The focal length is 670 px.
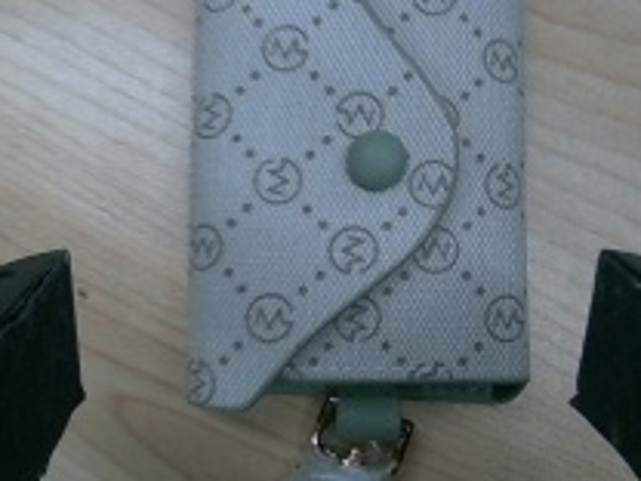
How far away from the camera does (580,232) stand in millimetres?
148

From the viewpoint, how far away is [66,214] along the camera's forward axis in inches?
5.54

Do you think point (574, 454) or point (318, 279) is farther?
point (574, 454)

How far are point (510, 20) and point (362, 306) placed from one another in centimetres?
6.3

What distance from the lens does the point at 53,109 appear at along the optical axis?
14.2 cm

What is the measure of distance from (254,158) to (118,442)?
0.218 ft

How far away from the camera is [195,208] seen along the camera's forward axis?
123 mm

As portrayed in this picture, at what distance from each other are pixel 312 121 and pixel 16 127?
2.68 inches

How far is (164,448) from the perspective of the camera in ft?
0.45

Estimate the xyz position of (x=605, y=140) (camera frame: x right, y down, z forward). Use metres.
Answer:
(0.062, -0.022, 0.150)

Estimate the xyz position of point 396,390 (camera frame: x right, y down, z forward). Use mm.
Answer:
(14, 29, 129)

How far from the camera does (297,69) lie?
12.1 cm

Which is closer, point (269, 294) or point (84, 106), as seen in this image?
point (269, 294)

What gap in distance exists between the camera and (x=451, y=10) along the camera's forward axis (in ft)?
0.42

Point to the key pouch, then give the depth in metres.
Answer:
(359, 137), 0.119 metres

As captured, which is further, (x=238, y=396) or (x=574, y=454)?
(x=574, y=454)

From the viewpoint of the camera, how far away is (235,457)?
0.14m

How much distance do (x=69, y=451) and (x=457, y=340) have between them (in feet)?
0.27
